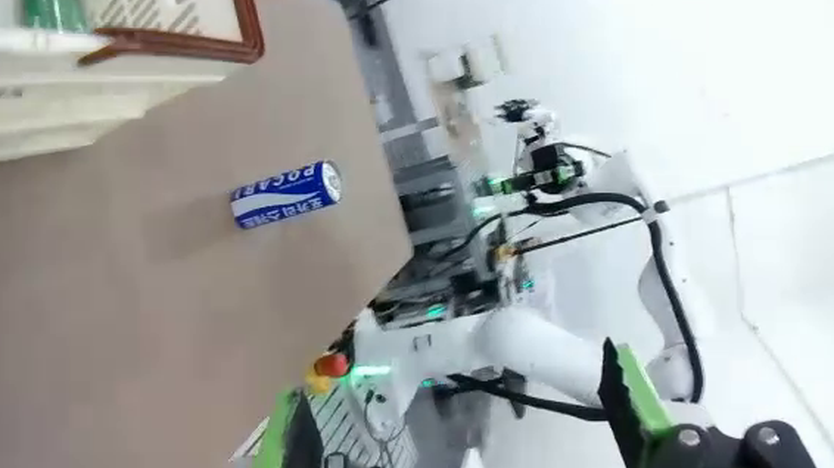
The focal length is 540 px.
Distance of the blue can @ <302, 190> from the lens? Answer in a sentence.
From where the picture was taken, the blue can @ <302, 190> is about 578 mm away.
How wide does the hand have to open to take the blue can @ <302, 190>? Answer in a sentence.
The width of the blue can @ <302, 190> is 50 mm.
